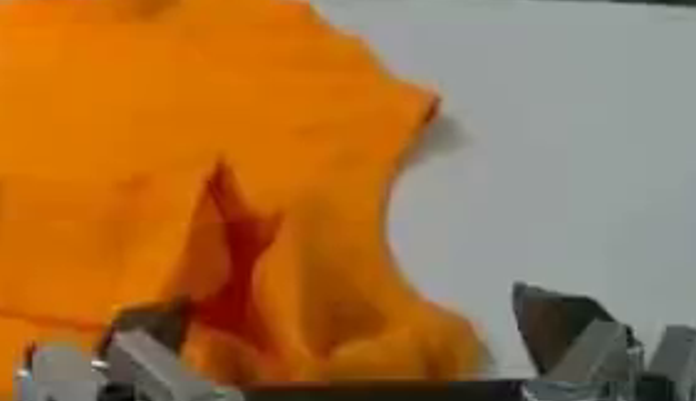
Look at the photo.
Q1. Estimate the distance between the camera and the point at column 400, row 221. Reply in plain English.
A1. The point at column 400, row 221 lies at roughly 12.7 inches from the camera.

Q2. Depth reading at the point at column 177, row 60? Reply in plain English.
A2. The camera is separated from the point at column 177, row 60 by 17.7 inches.

Q3. The point at column 531, row 70: less than 30 inches from camera? True or false?
A3. true

Q4. Tell me how far into the scene the point at column 234, row 238 sits, measured from the camera. Reply in plain English.
A4. The distance between the lens and the point at column 234, row 238 is 11.2 inches.

Q5. Please identify which of the point at column 677, row 117 and the point at column 219, row 241 is nearest the camera. Reply in plain English.
A5. For the point at column 677, row 117 versus the point at column 219, row 241, closer to the camera is the point at column 219, row 241.

Q6. What's the distance from my viewpoint to the point at column 243, row 100? Reply in plain English.
A6. The point at column 243, row 100 is at a depth of 16.1 inches.

Q7. I'm wondering how far the point at column 219, row 241 is from the point at column 531, row 70. Reply in plain English.
A7. The real-world distance between the point at column 531, row 70 and the point at column 219, row 241 is approximately 9.4 inches.

